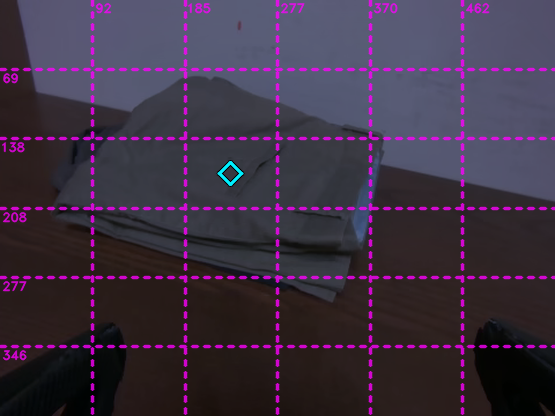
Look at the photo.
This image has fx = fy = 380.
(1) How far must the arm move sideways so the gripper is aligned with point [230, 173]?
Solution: Left 7.1 centimeters
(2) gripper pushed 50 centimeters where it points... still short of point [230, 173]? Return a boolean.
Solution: False
